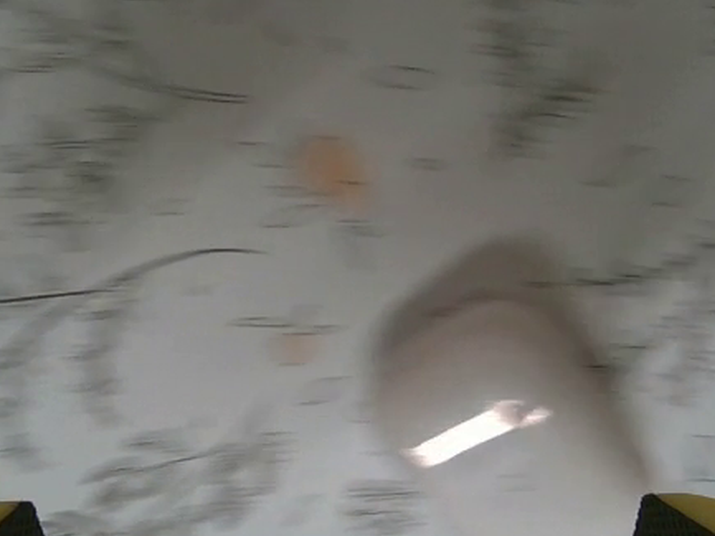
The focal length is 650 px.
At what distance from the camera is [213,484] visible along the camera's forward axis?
161mm

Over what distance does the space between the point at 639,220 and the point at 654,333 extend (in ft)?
0.080

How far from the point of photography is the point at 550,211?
0.432 feet

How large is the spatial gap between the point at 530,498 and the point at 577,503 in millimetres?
10

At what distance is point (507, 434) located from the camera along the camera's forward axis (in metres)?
0.146

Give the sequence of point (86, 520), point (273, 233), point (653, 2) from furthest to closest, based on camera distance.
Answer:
point (86, 520) > point (273, 233) > point (653, 2)

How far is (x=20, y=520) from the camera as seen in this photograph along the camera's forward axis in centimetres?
8.5

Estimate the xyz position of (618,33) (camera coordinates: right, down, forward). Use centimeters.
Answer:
(4.8, -4.3, 12.2)

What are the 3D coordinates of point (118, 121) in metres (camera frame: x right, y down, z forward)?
(-0.053, -0.032, 0.140)

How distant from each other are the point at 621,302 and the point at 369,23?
76 mm

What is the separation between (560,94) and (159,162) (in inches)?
3.34

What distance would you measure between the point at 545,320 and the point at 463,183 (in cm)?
3.4

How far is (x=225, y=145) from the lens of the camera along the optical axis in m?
0.138

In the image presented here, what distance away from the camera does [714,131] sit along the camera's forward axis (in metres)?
0.124

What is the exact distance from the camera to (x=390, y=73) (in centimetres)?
12.9

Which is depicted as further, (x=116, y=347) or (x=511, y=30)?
(x=116, y=347)

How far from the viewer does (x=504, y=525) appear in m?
0.152

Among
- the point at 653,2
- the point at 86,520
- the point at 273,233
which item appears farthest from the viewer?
the point at 86,520

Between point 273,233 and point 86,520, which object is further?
point 86,520

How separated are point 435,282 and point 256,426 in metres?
0.056

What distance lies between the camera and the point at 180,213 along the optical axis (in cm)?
14.4

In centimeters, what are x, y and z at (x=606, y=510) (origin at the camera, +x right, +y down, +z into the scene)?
(5.7, 5.5, 14.7)

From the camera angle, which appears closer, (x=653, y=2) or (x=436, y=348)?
(x=653, y=2)
